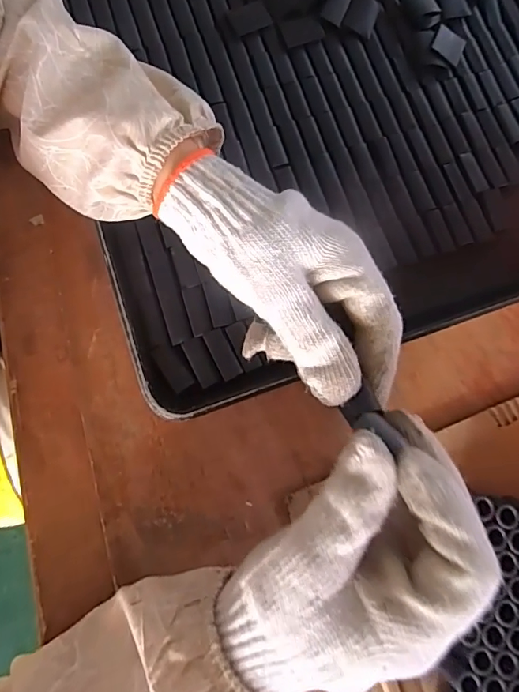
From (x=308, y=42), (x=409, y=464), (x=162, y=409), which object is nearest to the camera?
(x=409, y=464)

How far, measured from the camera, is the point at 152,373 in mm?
295

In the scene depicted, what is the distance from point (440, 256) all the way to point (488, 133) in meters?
0.110

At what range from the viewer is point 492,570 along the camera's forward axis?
205 millimetres

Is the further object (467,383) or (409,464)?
(467,383)

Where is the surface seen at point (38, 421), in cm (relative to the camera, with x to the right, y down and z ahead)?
(-15.3, 4.5, 31.8)

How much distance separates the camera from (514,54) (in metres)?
0.353

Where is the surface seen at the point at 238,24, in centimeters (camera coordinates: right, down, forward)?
(-1.6, -25.4, 31.1)

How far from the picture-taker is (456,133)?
1.116 feet

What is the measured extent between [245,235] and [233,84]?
6.94 inches

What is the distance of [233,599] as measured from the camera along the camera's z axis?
0.785 ft

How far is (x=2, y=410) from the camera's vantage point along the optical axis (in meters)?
0.374

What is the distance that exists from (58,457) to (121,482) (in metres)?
0.048

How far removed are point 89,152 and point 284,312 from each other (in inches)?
5.46

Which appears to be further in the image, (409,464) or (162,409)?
(162,409)

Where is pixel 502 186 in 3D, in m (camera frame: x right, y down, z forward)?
(0.178, -0.125, 0.344)

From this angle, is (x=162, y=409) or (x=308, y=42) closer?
(x=162, y=409)

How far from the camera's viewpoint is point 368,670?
8.51 inches

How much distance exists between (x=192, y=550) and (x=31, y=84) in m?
0.293

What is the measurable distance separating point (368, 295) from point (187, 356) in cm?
12.8

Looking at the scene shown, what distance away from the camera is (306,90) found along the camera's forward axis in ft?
1.063

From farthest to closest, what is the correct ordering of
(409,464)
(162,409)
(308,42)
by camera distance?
(308,42), (162,409), (409,464)

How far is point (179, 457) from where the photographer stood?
318 millimetres
